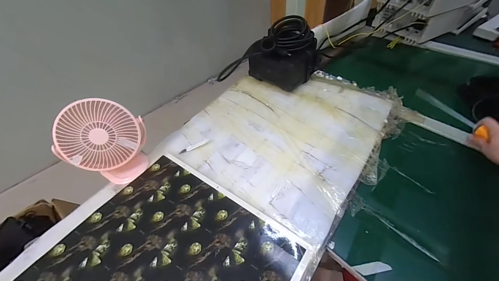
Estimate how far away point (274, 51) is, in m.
0.589
